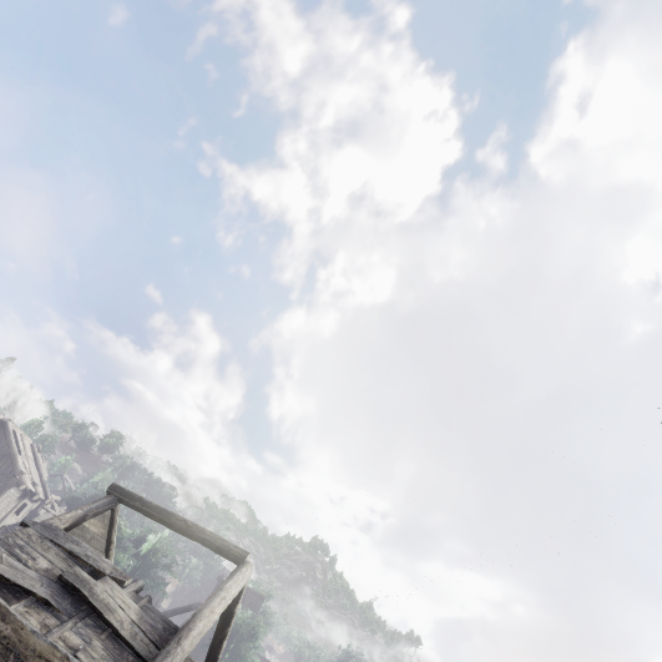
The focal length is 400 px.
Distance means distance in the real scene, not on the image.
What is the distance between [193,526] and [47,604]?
15.3 feet

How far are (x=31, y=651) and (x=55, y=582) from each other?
1.55 metres

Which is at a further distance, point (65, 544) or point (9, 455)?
point (9, 455)

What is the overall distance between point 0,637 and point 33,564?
1.74m

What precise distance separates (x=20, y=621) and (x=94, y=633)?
4.21 feet

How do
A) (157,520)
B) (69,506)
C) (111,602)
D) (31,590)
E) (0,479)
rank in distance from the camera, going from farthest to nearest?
(69,506), (0,479), (157,520), (111,602), (31,590)

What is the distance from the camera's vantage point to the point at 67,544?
9279mm

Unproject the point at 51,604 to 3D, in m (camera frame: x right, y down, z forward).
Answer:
(-5.38, 5.24, 7.59)

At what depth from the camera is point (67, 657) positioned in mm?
6738

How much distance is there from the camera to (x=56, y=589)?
312 inches

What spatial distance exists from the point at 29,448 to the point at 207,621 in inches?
1467

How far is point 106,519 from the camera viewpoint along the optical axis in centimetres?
1243

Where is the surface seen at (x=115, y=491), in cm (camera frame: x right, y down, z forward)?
(-690, 511, 1259)

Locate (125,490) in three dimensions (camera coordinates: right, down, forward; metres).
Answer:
(-6.62, 5.10, 12.68)

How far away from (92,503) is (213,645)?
228 inches

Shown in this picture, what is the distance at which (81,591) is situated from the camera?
8032 mm

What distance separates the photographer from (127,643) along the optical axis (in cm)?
765

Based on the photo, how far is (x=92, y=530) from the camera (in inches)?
470

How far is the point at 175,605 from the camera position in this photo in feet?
233

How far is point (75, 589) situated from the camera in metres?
8.07

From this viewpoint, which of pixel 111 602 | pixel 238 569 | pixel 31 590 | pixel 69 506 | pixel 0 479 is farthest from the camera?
pixel 69 506

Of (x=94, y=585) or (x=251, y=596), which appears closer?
(x=94, y=585)

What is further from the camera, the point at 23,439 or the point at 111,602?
the point at 23,439
